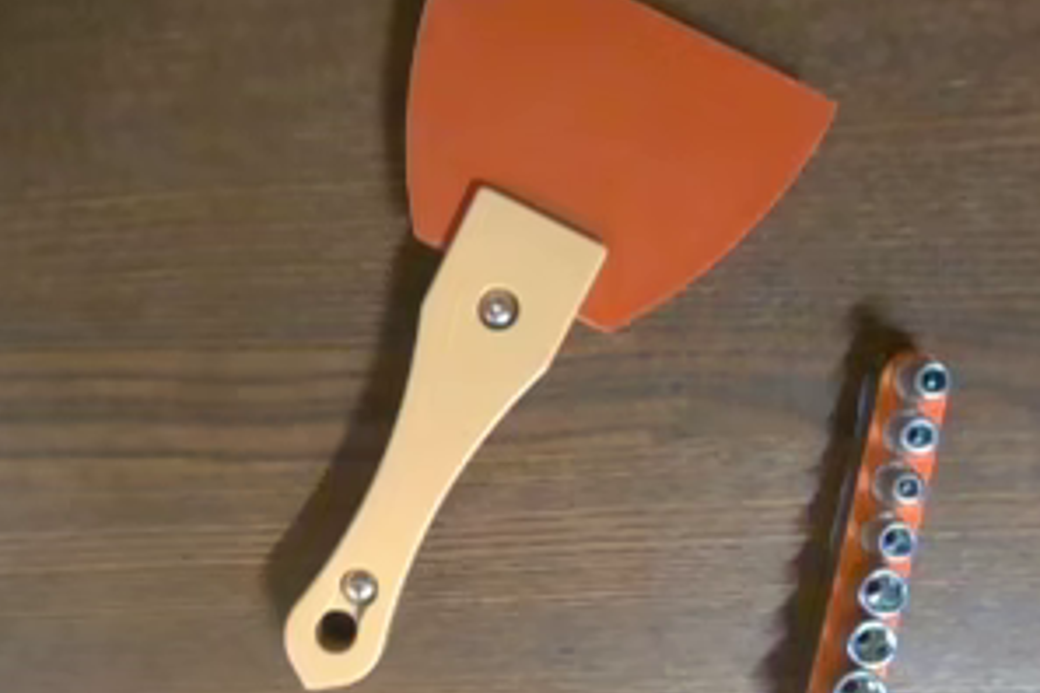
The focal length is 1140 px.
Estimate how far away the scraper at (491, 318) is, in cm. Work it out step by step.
Actual size ≈ 18.3 cm
Edge pixels: (305, 687), (648, 9)
Size in the image = sqrt((648 - 305)^2 + (687 - 9)^2) = 760 px
Distance = focal length * actual size / size in the image = 1140 * 18.3 / 760 = 27.4 cm
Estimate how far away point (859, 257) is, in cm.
28.0
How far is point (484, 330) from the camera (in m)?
0.273
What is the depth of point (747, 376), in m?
0.285
